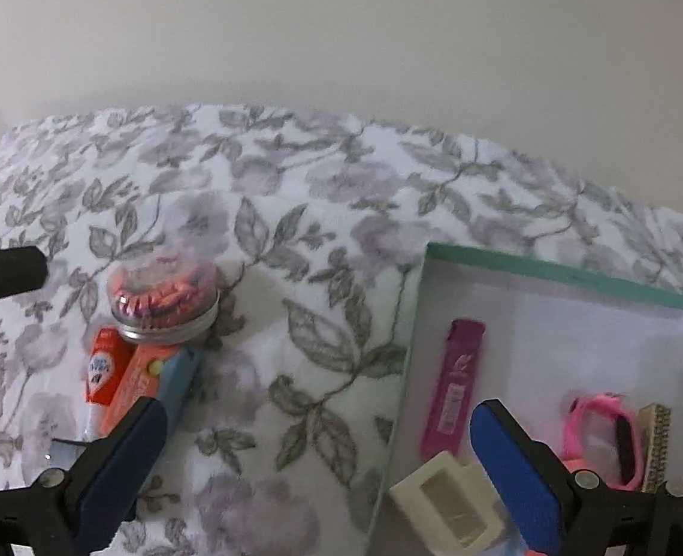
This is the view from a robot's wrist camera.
What's the distance to the cream box near (x=449, y=511) from the camera position? A rough figure will do.
about 13 centimeters
Identify whichever of the jar near (x=166, y=298) and pixel (x=567, y=146) lies farther from the camera.
pixel (x=567, y=146)
Which has the lower depth value, the pink watch near (x=604, y=433) or the teal tray near (x=547, y=274)?
the pink watch
From the camera, how far is the magenta tube near (x=456, y=386)? A rough figure will do.
about 18 centimeters
distance camera pixel (x=0, y=351)
A rough figure will do.
about 20 centimeters
How much is the distance from pixel (x=21, y=363) to the pink watch near (x=604, y=433)? A rough figure will do.
about 41 centimeters
Find the distance between pixel (x=166, y=180) and the camera. A rough figure will do.
about 31 centimeters
Give the 3D distance separating the teal tray near (x=547, y=274) and the cream box near (x=449, y=511). A rough figure will do.
about 15 centimeters
